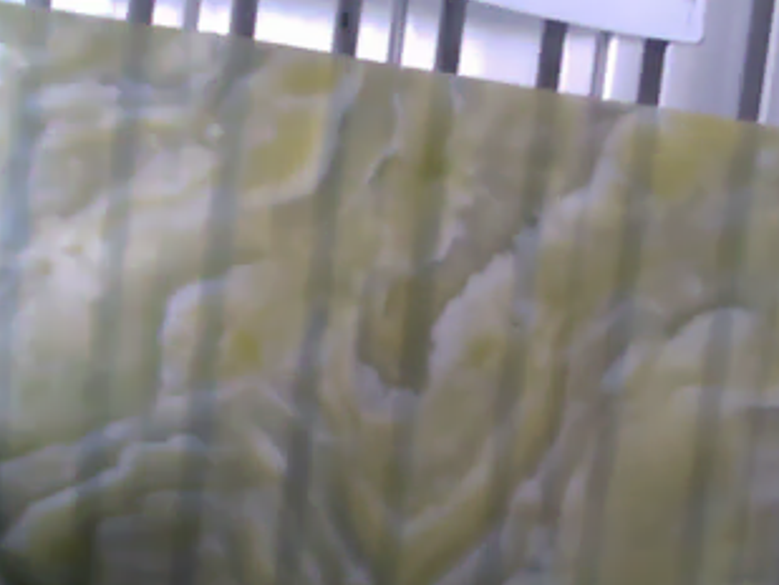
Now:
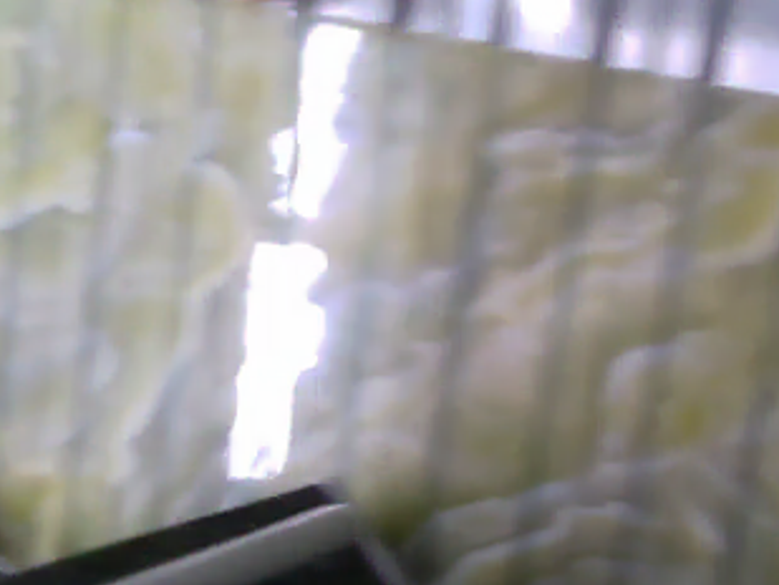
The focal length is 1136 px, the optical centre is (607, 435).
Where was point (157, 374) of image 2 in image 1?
out of view
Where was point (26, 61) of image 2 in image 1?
out of view
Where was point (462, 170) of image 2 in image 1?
[7, 123]
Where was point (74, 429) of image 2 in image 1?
out of view
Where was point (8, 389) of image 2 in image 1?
out of view
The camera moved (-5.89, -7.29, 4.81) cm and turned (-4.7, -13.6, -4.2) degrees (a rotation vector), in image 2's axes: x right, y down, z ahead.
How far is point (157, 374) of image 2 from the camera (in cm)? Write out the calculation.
In image 1: out of view, so can't triangulate
Estimated depth ≈ 47.3 cm
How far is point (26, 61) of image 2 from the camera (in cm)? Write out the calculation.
In image 1: out of view, so can't triangulate
Estimated depth ≈ 47.2 cm
